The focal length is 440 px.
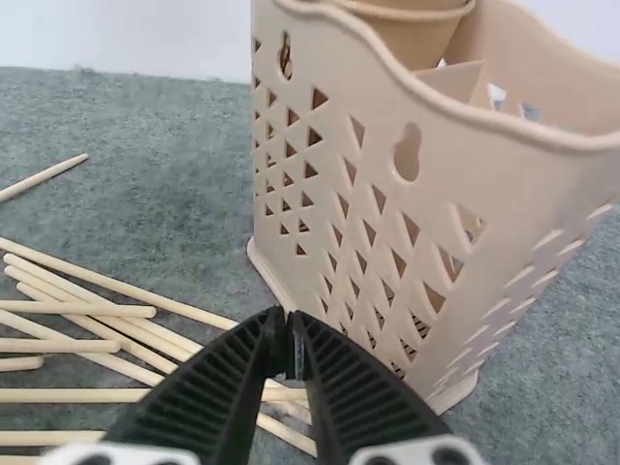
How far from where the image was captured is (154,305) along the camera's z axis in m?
0.227

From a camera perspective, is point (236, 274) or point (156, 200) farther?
point (156, 200)

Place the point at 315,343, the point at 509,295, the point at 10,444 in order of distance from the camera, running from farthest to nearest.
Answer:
the point at 10,444, the point at 509,295, the point at 315,343

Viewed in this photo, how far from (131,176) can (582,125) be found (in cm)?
26.6

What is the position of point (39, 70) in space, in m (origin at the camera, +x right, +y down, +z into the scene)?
(-0.250, -0.145, 0.389)

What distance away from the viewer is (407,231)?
0.436 ft

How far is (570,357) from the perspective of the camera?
237mm

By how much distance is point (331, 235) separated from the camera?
0.571ft

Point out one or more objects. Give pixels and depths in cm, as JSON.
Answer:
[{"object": "white wall", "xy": [117, 33], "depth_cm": 38.3}, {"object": "basket", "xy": [387, 223], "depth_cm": 14.0}]

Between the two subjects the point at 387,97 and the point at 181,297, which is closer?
the point at 387,97

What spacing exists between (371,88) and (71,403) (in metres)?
0.179

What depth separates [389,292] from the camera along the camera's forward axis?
155 millimetres

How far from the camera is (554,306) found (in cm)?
26.3

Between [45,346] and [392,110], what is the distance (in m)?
0.184

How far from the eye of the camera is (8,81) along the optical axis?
1.209 ft

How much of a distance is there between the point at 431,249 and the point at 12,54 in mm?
431

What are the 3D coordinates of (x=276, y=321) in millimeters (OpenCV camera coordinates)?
(-12, 25, 125)

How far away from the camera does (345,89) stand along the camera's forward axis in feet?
0.444
